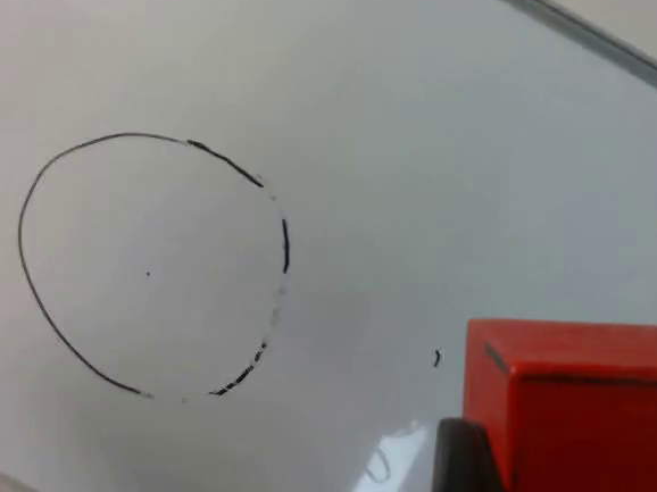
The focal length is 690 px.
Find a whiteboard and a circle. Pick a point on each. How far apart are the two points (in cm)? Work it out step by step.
Whiteboard: pixel (460, 167), depth: about 38.8 cm
Circle: pixel (155, 242), depth: about 35.9 cm
Offset in the image plane: about 16.8 cm
Depth offset = 38.8 - 35.9 = 2.9 cm
Straight-line distance = sqrt(offset in the image plane^2 + depth offset^2) = sqrt(16.8^2 + 2.9^2) = 17.0 cm
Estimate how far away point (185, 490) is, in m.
0.344
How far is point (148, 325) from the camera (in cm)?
35.3
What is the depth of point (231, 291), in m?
0.360
